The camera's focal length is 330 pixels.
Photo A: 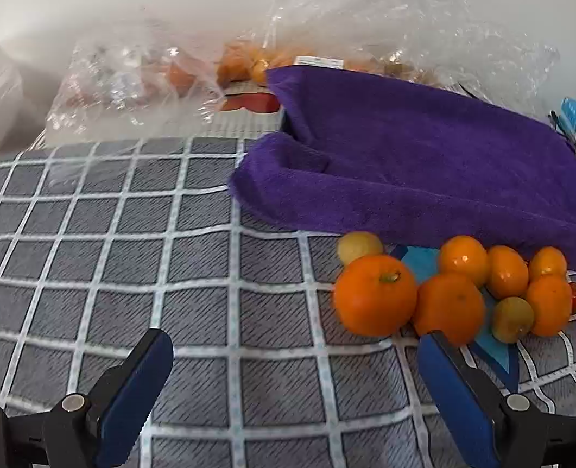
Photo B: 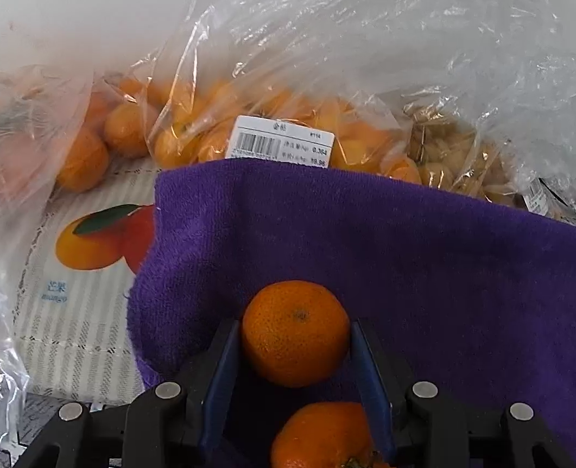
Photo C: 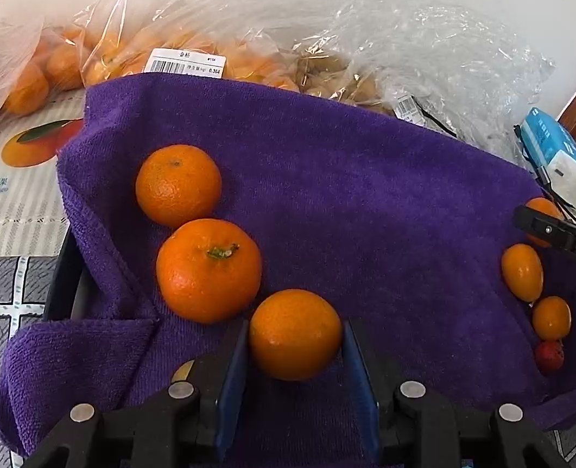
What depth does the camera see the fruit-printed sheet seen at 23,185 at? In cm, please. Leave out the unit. 15.0
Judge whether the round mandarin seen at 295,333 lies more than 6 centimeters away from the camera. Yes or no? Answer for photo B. yes
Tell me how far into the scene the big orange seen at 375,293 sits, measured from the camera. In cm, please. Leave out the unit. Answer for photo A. 14.7
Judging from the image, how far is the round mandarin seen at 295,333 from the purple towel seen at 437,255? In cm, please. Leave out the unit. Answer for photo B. 9.7
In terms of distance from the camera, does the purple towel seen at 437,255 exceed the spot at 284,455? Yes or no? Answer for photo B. yes
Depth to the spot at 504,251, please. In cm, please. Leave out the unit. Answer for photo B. 16.2
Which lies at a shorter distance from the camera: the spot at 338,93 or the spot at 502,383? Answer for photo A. spot at 502,383
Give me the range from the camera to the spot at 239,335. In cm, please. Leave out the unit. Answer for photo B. 10.8
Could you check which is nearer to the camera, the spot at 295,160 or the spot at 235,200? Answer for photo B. spot at 235,200
